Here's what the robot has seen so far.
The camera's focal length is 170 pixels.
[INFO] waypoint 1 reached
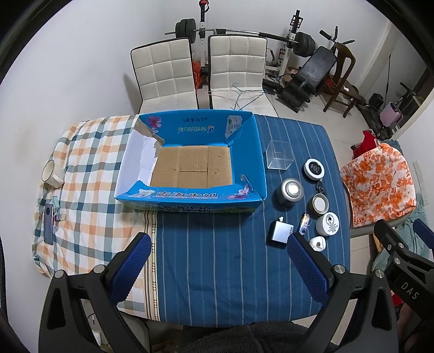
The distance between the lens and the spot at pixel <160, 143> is 18.7 in.
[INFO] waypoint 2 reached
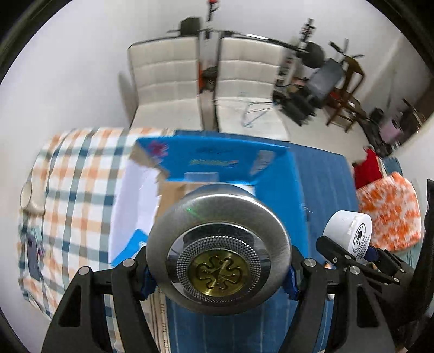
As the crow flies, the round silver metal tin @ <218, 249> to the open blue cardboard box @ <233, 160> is 11.3 in.
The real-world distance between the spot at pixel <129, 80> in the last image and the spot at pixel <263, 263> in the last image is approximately 50.7 in.
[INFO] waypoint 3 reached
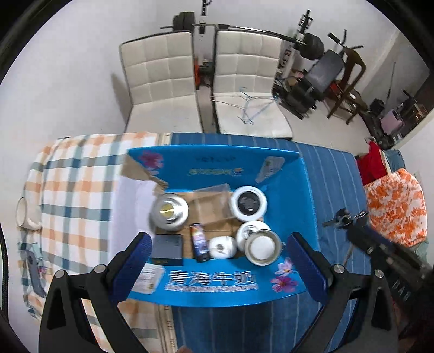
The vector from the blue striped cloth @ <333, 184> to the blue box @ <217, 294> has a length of 16.3 in.
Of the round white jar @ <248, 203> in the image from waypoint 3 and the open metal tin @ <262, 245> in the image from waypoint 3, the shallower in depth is the open metal tin.
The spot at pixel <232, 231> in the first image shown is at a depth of 15.9 in.
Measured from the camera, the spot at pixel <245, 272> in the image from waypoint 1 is 14.3 in away.
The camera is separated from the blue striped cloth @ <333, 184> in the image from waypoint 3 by 15.5 in.
